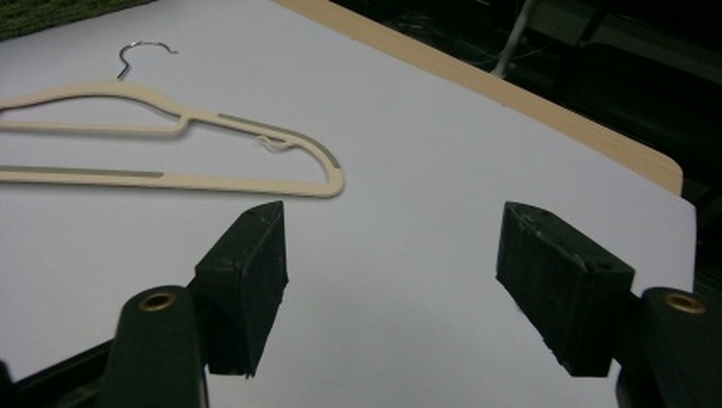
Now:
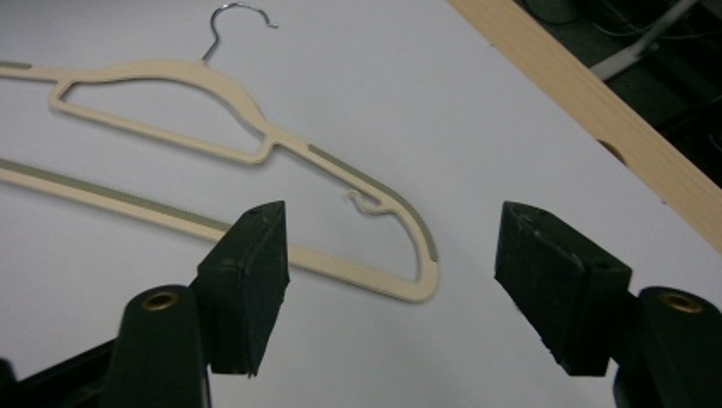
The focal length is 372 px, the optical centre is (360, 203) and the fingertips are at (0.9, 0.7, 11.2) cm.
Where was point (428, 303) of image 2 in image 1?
[339, 197]
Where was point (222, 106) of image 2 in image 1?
[139, 105]
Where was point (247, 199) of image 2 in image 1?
[174, 160]
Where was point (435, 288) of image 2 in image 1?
[342, 185]
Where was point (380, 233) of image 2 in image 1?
[290, 161]
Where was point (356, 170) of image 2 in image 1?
[261, 123]
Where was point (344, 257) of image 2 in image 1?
[263, 180]
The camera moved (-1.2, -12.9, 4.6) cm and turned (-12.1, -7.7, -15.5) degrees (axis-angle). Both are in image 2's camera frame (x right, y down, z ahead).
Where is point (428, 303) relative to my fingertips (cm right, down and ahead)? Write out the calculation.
Same point in image 1: (339, 197)
Lens distortion: small
Corrected for the turn = (339, 197) rotated by (12.1, 7.7, 15.5) degrees = (402, 119)
Disparity in y = 119 - 303 = -184 px
Pixels from centre = 119 - 203 = -84 px
Depth = (focal length * move down - pixels from centre * move ahead) / disparity = (372 * (-12.9) - (-84) * 4.6) / (-184) = (-4798.8 - (-386.4)) / (-184) = -4412.4 / (-184) = 24.0 cm
Right of the camera = (x - centre x) * depth / focal length = (428 - 360) * 24.0 / 372 = 4.4 cm
Down from the camera = (y - centre y) * depth / focal length = (303 - 203) * 24.0 / 372 = 6.5 cm
From the fingertips = (right, down, depth) - fingertips = (4.4, 6.5, 24.0) - (0.9, 0.7, 11.2) = (3.5, 5.8, 12.8) cm
Is that point where the fingertips would close? no
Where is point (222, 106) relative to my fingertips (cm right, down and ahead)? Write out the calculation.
Same point in image 1: (139, 105)
Lens distortion: small
Corrected for the turn = (139, 105) rotated by (12.1, 7.7, 15.5) degrees = (229, -28)
Disparity in y = -28 - 106 = -134 px
Pixels from centre = -28 - 203 = -231 px
Depth = (focal length * move down - pixels from centre * move ahead) / disparity = (372 * (-12.9) - (-231) * 4.6) / (-134) = (-4798.8 - (-1062.6)) / (-134) = -3736.2 / (-134) = 27.9 cm
Right of the camera = (x - centre x) * depth / focal length = (222 - 360) * 27.9 / 372 = -10.3 cm
Down from the camera = (y - centre y) * depth / focal length = (106 - 203) * 27.9 / 372 = -7.3 cm
From the fingertips = (right, down, depth) - fingertips = (-10.3, -7.3, 27.9) - (0.9, 0.7, 11.2) = (-11.2, -8.0, 16.7) cm
Is that point where the fingertips would close? no
